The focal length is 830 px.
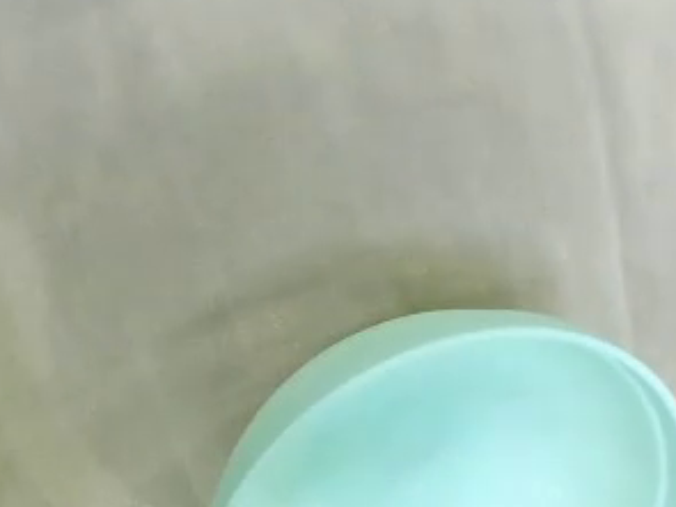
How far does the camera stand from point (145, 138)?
17.2 cm

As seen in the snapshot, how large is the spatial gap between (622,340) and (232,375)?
0.351 feet

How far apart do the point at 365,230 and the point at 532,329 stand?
54 mm

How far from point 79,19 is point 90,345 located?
0.07 m

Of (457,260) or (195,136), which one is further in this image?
(457,260)

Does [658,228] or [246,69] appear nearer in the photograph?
[246,69]

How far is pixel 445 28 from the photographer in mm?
184

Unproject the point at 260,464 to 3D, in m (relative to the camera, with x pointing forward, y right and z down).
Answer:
(0.148, -0.014, 0.038)

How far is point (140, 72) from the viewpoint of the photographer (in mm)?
169

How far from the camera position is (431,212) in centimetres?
19.5

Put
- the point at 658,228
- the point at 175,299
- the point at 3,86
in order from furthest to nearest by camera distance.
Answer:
the point at 658,228 → the point at 175,299 → the point at 3,86

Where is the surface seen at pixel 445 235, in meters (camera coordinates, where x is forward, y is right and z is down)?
(0.197, 0.026, -0.005)

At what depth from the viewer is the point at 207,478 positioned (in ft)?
0.65

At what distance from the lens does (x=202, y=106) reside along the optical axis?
0.572ft

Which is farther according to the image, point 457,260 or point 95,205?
point 457,260

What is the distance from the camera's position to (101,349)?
0.595 feet

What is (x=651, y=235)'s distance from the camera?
0.21m

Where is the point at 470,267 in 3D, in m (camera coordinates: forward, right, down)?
(0.202, 0.032, 0.003)

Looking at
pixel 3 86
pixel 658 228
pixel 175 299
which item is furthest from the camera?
pixel 658 228

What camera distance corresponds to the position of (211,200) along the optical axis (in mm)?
180

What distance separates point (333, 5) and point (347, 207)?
0.149ft

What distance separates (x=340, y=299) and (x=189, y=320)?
0.04 metres

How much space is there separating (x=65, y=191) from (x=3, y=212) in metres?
0.01
